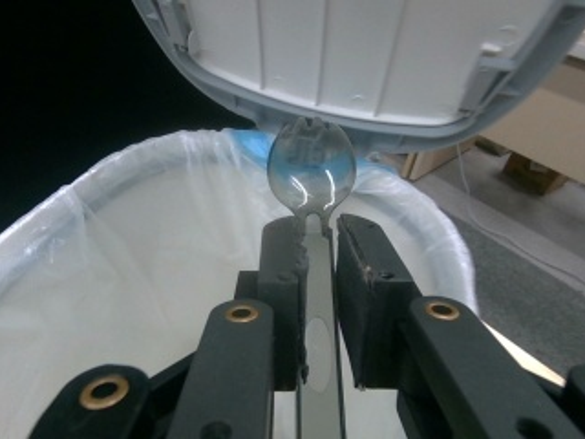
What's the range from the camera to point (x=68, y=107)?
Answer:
Depth: 19.4 inches.
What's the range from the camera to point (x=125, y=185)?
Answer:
Depth: 8.3 inches.
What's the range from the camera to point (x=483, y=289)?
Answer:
Depth: 54.1 inches.
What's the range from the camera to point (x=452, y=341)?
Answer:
Depth: 2.5 inches.
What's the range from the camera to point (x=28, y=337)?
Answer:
Depth: 6.9 inches.
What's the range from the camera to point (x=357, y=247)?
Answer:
Depth: 3.5 inches.
